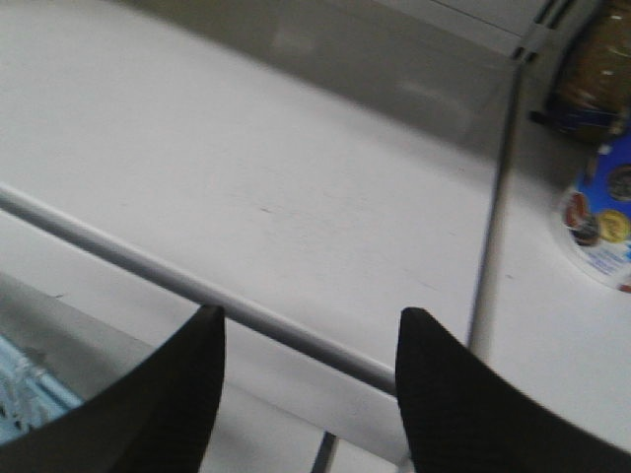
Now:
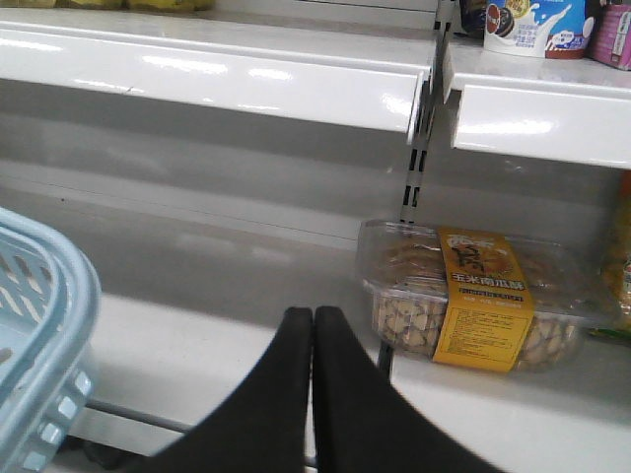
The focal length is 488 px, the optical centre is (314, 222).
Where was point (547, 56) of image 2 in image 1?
[621, 289]
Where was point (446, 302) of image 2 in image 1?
hidden
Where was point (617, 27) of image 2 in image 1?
out of view
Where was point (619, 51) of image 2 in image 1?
out of view
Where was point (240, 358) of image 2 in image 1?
hidden
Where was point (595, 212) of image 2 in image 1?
hidden
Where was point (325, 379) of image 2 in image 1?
on the gripper
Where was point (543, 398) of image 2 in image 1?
out of view
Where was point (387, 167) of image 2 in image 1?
hidden
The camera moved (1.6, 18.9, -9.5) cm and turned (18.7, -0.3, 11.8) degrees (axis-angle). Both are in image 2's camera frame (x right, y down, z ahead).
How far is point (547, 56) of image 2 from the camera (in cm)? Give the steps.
Match in image 1: (621, 289)
Lens distortion: small
Without the rotation = (621, 289) rotated by (-18.7, 0.3, -11.8) degrees = (675, 390)
Shift in y = 390 - 56 = 334 px
Pixels from centre = 390 - 222 = 168 px
Depth = (focal length × move down - pixels from centre × move ahead) / shift = (488 × 18.9 - 168 × (-9.5)) / 334 = (9223.2 - (-1596)) / 334 = 10819.2 / 334 = 32.4 cm
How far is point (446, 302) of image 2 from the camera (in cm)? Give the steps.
Match in image 1: hidden, so can't triangulate
Depth ≈ 44.2 cm
